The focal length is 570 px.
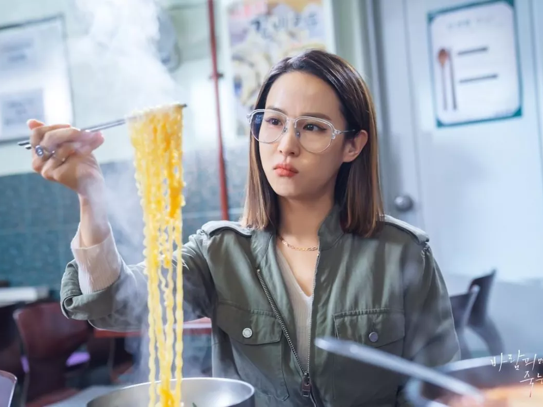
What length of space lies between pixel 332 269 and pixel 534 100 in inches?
78.1

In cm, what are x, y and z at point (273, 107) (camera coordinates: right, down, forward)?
(0, -25, 150)

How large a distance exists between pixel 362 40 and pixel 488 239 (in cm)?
128

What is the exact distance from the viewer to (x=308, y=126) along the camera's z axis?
4.84ft

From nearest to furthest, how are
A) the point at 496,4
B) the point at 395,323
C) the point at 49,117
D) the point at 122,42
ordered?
1. the point at 395,323
2. the point at 122,42
3. the point at 496,4
4. the point at 49,117

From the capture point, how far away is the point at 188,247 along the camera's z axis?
5.10ft

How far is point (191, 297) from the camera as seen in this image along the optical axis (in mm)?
1511

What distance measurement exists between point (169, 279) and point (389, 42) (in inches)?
96.6

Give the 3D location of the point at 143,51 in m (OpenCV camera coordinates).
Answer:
(-0.49, -0.59, 2.19)

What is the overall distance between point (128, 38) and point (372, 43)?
1540 millimetres

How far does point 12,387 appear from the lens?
1241 millimetres

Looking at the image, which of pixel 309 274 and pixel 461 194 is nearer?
pixel 309 274

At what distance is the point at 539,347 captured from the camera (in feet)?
9.61

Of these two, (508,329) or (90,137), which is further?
(508,329)

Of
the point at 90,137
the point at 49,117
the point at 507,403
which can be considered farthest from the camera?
the point at 49,117

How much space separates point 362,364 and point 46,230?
3014mm

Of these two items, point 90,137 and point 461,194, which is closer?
point 90,137

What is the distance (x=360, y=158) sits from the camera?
1646 millimetres

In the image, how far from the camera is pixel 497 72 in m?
2.97

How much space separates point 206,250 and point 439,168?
76.5 inches

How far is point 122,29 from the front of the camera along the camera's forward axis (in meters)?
2.12

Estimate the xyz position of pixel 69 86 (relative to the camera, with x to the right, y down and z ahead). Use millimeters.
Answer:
(-1349, -780, 3779)

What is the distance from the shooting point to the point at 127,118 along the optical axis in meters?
1.18
